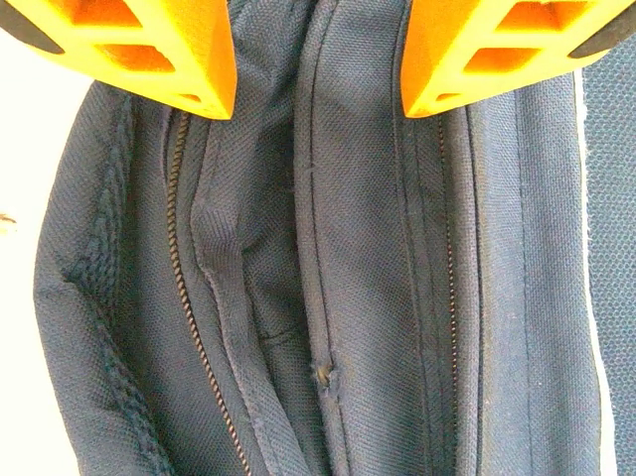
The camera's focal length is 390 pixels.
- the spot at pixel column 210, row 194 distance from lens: 9.5 cm
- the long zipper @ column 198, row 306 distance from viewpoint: 9.3 cm
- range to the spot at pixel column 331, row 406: 9.4 cm
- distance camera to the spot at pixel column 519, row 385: 8.8 cm
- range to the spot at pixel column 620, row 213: 11.0 cm
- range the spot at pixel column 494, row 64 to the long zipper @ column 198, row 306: 8.2 cm
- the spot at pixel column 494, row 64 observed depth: 7.2 cm
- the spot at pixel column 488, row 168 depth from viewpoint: 8.8 cm
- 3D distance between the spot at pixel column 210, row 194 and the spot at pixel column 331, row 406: 5.9 cm
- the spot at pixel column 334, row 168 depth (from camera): 10.0 cm
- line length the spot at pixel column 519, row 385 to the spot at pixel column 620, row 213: 6.2 cm
